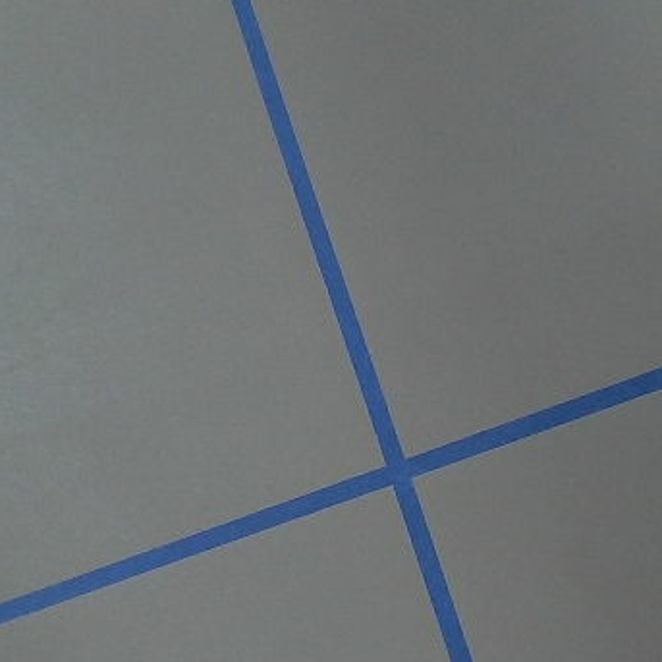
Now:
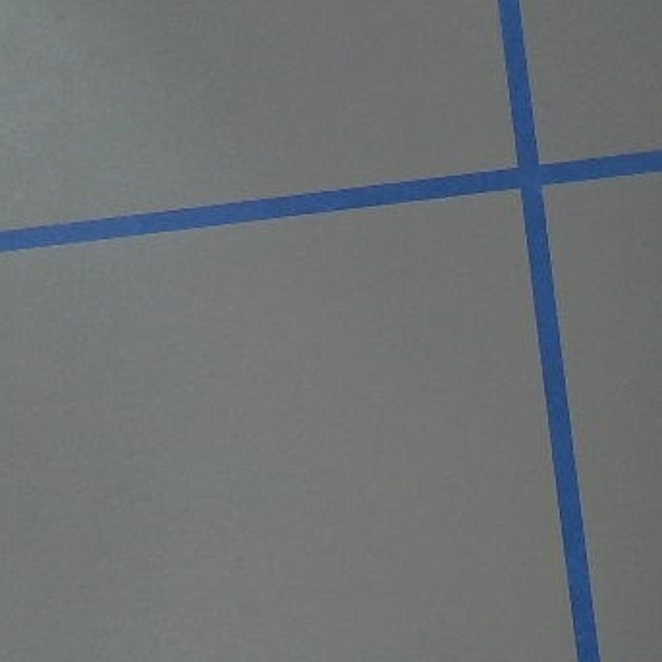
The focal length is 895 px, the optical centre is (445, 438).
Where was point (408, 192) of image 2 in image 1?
[292, 510]
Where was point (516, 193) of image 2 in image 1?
[389, 491]
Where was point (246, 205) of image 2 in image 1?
[152, 553]
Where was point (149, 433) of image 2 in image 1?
out of view
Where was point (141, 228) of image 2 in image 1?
[65, 594]
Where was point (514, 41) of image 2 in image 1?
[358, 350]
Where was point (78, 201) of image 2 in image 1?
[6, 581]
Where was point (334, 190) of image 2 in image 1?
[227, 522]
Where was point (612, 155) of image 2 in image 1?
[469, 435]
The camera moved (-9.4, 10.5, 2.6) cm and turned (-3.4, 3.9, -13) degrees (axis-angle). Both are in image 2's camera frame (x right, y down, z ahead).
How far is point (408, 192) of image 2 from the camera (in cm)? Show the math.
Match in image 1: (292, 510)
Lens distortion: small
Corrected for the turn = (292, 510) rotated by (3.4, -3.9, 13) degrees = (223, 414)
Shift in y = 414 - 192 = 222 px
Pixels from centre = 414 - 438 = -24 px
Depth = (focal length * move down - pixels from centre * move ahead) / shift = (895 * 10.5 - (-24) * 2.6) / 222 = (9397.5 - (-62.4)) / 222 = 9459.9 / 222 = 42.6 cm
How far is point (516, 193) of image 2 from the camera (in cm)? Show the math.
Match in image 1: (389, 491)
Lens distortion: small
Corrected for the turn = (389, 491) rotated by (3.4, -3.9, 13) degrees = (324, 418)
Shift in y = 418 - 193 = 225 px
Pixels from centre = 418 - 438 = -20 px
Depth = (focal length * move down - pixels from centre * move ahead) / shift = (895 * 10.5 - (-20) * 2.6) / 225 = (9397.5 - (-52)) / 225 = 9449.5 / 225 = 42.0 cm
